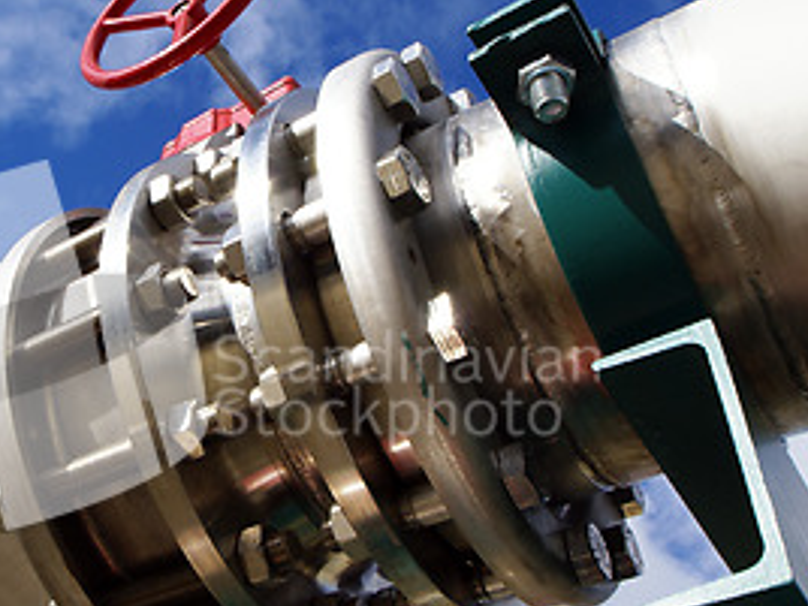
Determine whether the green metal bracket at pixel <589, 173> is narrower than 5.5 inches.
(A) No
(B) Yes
B
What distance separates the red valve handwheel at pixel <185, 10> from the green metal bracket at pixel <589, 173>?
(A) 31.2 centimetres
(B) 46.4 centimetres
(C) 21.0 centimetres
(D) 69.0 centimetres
B
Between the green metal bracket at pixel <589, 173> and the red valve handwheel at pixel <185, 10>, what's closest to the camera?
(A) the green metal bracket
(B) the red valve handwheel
A
